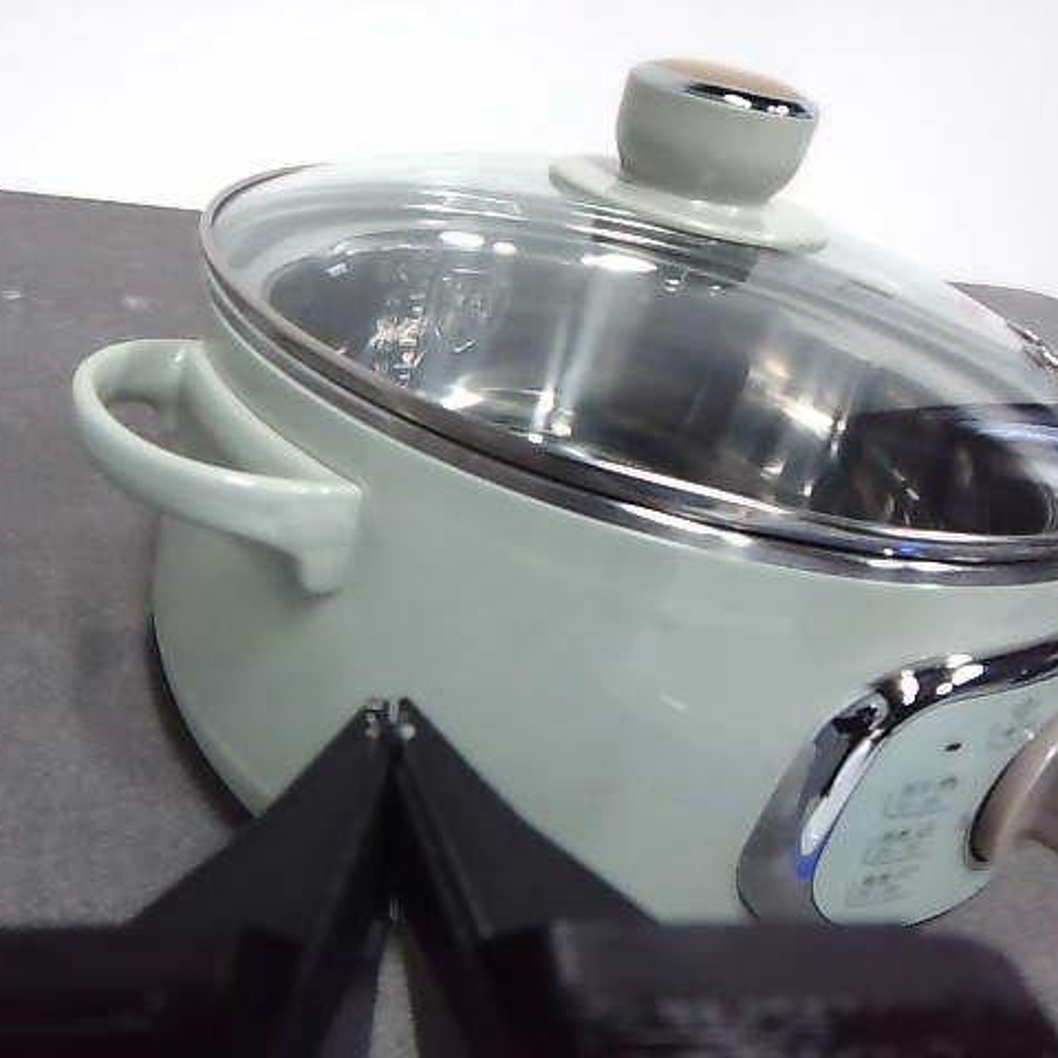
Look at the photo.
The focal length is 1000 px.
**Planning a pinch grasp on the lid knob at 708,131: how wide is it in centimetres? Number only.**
4.4

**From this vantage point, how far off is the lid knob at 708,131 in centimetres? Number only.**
23.0

